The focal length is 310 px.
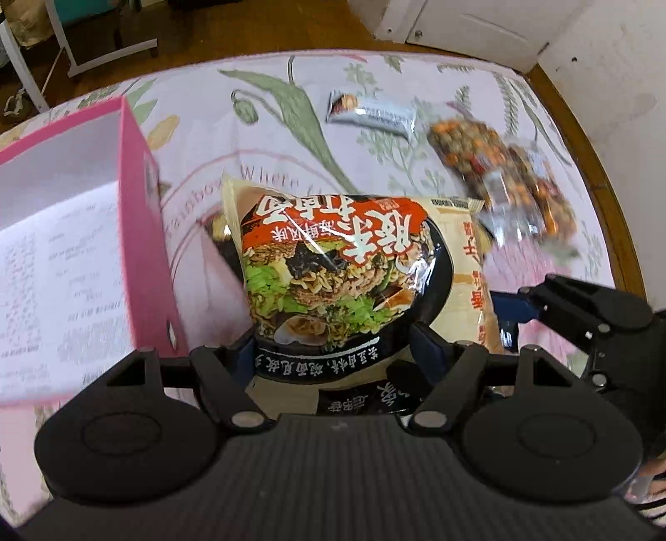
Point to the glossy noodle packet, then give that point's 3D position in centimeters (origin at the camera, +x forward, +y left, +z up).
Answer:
(346, 266), at (12.0, -0.4, -0.4)

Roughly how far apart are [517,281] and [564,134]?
59.72 inches

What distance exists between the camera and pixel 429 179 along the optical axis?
0.321 metres

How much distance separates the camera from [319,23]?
3.371 feet

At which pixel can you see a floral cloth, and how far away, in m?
(267, 108), 0.307 m

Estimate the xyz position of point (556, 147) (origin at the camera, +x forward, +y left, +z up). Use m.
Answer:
(0.406, -0.373, 0.187)

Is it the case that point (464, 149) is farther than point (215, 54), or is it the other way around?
point (215, 54)

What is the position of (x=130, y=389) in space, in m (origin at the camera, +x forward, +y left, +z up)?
(0.062, 0.053, -0.034)

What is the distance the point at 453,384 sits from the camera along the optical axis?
0.236 feet

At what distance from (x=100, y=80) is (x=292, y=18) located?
80.9cm

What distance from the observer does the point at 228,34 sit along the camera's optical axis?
0.909m

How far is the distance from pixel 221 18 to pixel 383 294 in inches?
54.33

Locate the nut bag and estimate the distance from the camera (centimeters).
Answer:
(500, 167), 29.8 centimeters

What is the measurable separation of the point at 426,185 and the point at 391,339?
0.768ft

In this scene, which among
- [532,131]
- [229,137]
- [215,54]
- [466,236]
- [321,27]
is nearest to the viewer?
[466,236]

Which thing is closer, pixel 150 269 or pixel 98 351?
pixel 150 269

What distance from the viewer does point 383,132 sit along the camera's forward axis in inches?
12.98

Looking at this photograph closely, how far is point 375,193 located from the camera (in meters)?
0.299

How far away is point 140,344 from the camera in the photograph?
13.0 centimetres

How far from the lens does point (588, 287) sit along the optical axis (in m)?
0.128
